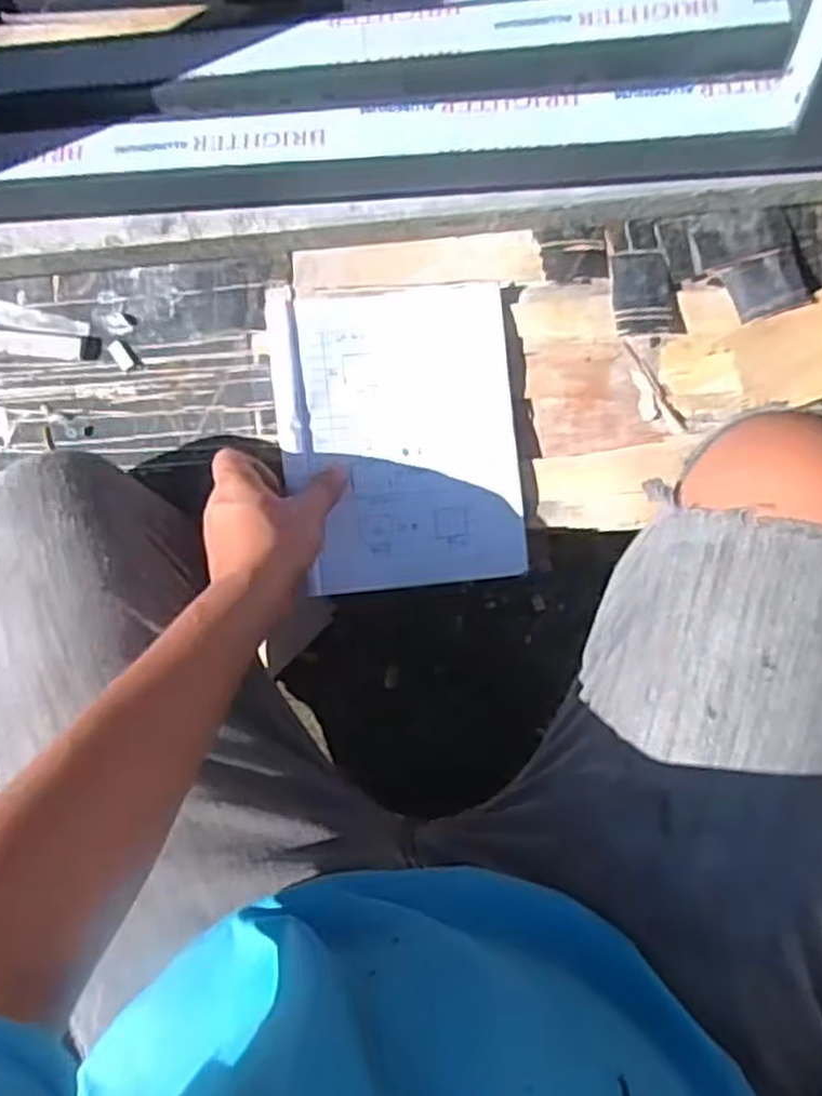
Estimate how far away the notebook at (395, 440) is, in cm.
58.3
